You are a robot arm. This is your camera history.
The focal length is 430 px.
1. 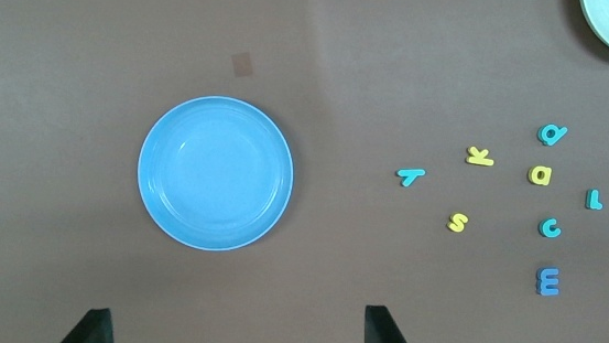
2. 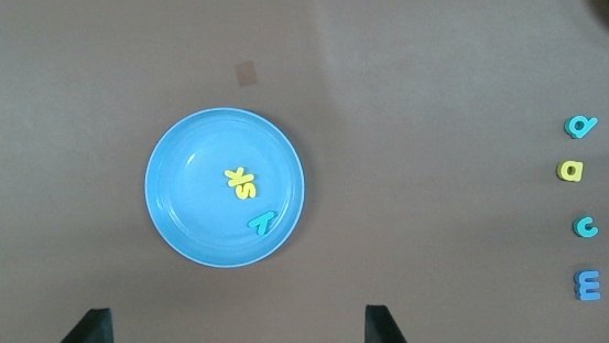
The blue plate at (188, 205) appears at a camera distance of 55 cm.
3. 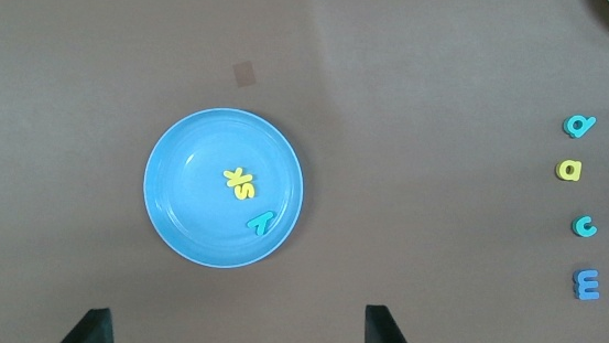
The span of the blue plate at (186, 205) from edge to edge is 20 cm.
